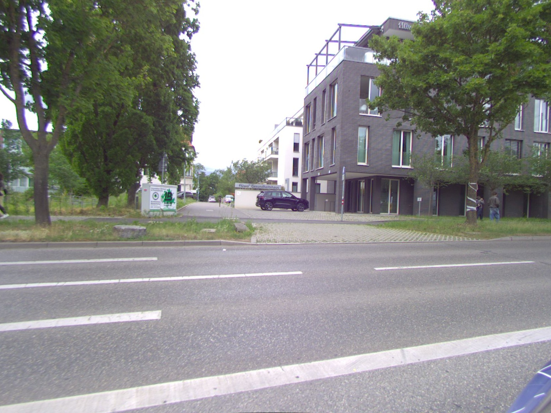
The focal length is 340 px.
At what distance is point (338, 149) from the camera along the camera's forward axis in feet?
79.8

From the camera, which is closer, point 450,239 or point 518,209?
point 450,239

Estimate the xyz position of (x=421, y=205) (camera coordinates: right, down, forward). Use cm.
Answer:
(1067, -9, 2509)

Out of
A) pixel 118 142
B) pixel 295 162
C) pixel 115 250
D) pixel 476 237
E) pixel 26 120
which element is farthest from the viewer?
pixel 295 162

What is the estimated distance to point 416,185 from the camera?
25472 millimetres

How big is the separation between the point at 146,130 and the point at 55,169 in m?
19.2

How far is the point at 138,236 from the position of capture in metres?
8.71

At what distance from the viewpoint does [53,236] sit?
27.6 feet

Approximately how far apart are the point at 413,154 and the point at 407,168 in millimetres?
2050

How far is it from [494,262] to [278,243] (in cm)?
514

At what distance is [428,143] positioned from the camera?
993 inches

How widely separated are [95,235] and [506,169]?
78.8ft

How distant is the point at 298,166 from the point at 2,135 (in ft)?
91.0

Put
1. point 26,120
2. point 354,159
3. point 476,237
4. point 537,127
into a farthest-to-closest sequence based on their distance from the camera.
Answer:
point 537,127, point 354,159, point 476,237, point 26,120

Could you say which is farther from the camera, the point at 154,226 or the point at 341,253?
the point at 154,226

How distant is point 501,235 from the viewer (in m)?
12.1

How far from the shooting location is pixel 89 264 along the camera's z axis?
20.7 ft

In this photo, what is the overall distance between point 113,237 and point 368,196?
22036 millimetres

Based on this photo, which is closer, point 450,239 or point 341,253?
point 341,253

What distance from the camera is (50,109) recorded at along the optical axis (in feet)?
34.2

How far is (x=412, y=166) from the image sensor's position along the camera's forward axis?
2490 centimetres

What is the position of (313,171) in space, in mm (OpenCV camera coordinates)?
(3265, -2901, 29693)

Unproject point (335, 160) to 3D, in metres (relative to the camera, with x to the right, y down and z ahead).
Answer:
(4.35, -3.18, 24.66)
